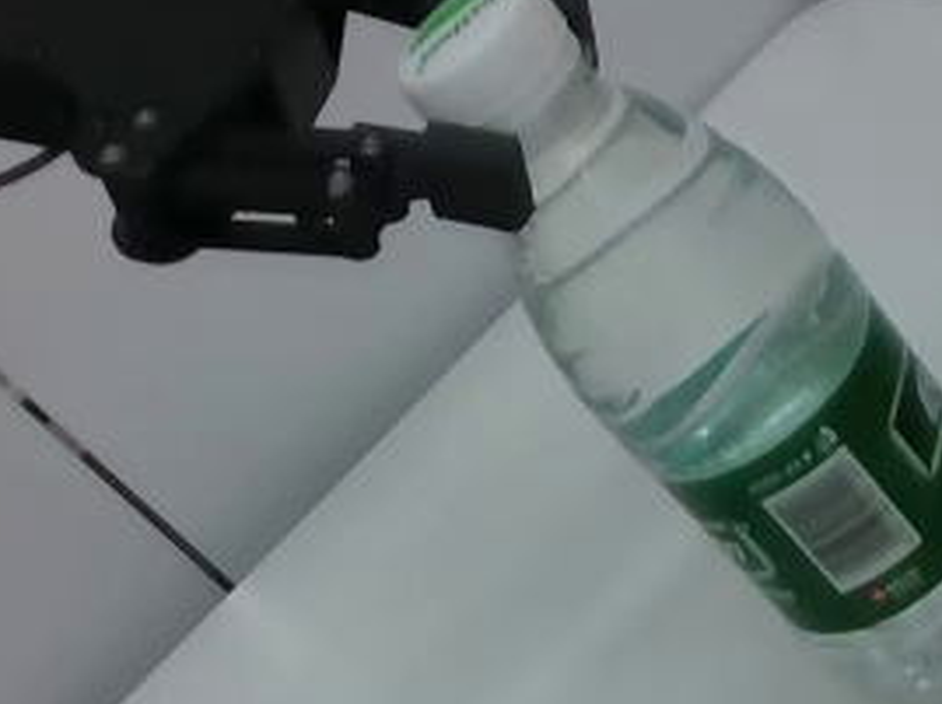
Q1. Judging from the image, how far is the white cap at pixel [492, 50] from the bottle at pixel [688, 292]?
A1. 61 millimeters.

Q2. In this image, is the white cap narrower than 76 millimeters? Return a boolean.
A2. True

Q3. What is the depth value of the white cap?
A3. 393 millimeters.

